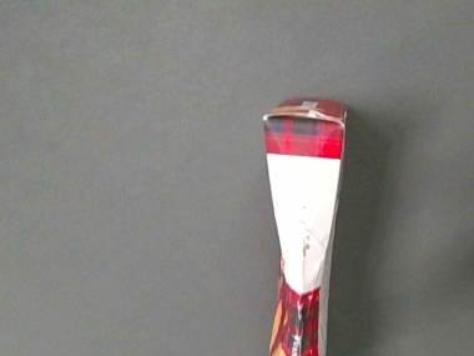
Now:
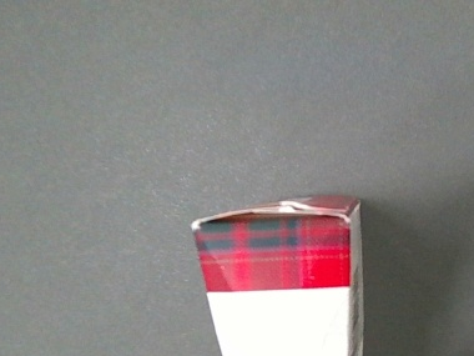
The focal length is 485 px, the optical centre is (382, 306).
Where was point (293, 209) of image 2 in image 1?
[315, 115]
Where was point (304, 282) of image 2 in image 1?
[319, 154]
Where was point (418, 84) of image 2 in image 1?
[392, 31]
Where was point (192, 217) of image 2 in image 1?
[232, 103]
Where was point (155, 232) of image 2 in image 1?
[205, 110]
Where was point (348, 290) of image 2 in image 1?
[340, 160]
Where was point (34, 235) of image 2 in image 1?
[119, 100]
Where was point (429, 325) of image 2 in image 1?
[381, 195]
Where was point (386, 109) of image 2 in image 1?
[369, 45]
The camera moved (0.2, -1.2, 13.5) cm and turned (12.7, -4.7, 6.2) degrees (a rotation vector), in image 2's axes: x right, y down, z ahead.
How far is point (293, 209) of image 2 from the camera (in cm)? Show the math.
Match in image 1: (315, 115)
Lens distortion: small
Without the rotation = (315, 115) rotated by (-12.7, 4.7, -6.2) degrees = (345, 237)
Disparity in x = 345 - 293 = 52 px
Pixels from centre = 345 - 382 = -37 px
Depth = (focal length · move right - pixels from centre · move ahead) / disparity = (485 · 0.2 - (-37) · 13.5) / 52 = (97 - (-499.5)) / 52 = 596.5 / 52 = 11.5 cm
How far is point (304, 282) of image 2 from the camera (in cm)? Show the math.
Match in image 1: (319, 154)
Lens distortion: small
Without the rotation = (319, 154) rotated by (-12.7, 4.7, -6.2) degrees = (351, 272)
Disparity in x = 351 - 304 = 47 px
Pixels from centre = 351 - 382 = -31 px
Depth = (focal length · move right - pixels from centre · move ahead) / disparity = (485 · 0.2 - (-31) · 13.5) / 47 = (97 - (-418.5)) / 47 = 515.5 / 47 = 11.0 cm
